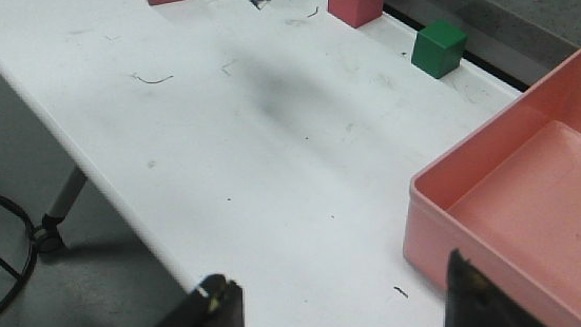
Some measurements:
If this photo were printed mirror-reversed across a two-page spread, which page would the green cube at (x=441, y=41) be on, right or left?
left
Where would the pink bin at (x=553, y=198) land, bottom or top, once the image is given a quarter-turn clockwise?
bottom
